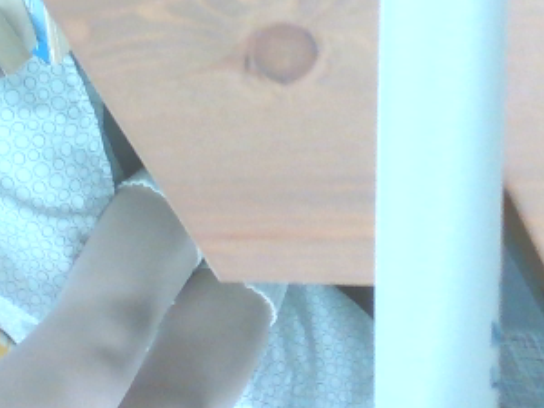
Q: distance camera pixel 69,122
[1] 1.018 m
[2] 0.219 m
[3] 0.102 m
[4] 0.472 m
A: [1]
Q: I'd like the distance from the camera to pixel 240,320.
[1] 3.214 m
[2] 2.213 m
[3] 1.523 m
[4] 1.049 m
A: [4]
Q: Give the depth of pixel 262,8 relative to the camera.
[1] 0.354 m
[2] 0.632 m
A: [1]
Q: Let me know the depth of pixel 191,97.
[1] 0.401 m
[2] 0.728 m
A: [1]
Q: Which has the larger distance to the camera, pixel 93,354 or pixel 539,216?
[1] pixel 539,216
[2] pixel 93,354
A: [2]
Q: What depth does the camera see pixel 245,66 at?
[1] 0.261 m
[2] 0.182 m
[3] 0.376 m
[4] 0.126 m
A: [3]
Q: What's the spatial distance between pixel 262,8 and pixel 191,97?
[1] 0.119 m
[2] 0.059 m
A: [2]
